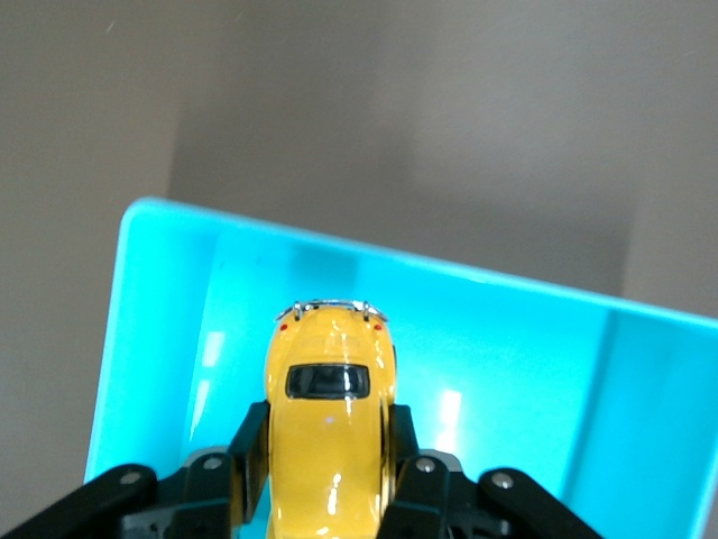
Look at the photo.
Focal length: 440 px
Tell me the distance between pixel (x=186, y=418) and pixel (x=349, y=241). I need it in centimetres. 18.6 cm.
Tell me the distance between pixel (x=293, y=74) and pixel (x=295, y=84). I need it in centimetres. 0.7 cm.
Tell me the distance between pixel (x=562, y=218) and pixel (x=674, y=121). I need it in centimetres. 9.8 cm.
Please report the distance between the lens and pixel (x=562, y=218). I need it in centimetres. 30.6 cm.
